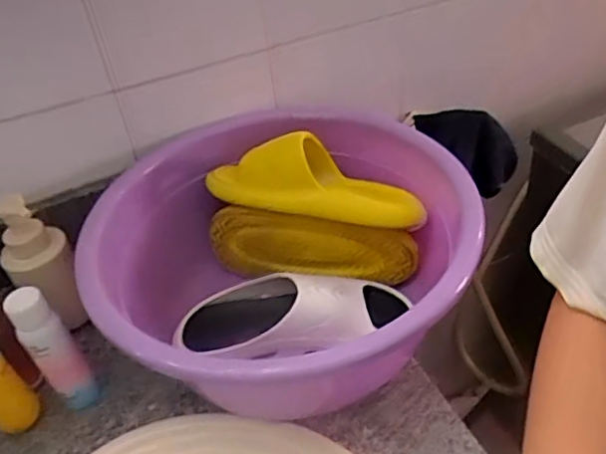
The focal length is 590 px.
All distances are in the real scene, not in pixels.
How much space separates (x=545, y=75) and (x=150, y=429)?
82.7cm

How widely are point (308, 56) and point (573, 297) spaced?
51.1cm

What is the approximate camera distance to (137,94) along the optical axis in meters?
0.738

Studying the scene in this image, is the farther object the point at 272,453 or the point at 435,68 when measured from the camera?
the point at 435,68

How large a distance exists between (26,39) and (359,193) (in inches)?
15.80

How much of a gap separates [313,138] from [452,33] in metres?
0.321

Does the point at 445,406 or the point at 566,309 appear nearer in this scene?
the point at 566,309

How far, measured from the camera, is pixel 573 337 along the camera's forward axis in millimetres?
411

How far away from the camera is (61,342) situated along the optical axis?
62.4 cm

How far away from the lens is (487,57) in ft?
3.062

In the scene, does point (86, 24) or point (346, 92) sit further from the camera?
point (346, 92)

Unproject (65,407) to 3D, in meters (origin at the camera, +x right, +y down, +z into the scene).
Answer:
(-0.275, 0.210, 0.697)

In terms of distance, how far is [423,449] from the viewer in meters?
0.605

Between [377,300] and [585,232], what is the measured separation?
1.156 ft

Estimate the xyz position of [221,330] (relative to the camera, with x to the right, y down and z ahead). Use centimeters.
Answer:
(-9.7, 12.4, 71.1)

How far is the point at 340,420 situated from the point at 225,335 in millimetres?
171

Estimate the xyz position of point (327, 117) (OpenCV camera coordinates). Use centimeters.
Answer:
(3.3, -14.4, 77.5)

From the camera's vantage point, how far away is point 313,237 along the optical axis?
73.3 cm

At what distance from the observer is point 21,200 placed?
68.9 centimetres

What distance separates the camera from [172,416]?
67.4 cm

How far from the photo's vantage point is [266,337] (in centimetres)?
64.5

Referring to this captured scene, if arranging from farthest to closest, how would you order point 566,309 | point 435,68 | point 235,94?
point 435,68 > point 235,94 > point 566,309

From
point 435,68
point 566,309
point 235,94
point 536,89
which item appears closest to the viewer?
point 566,309
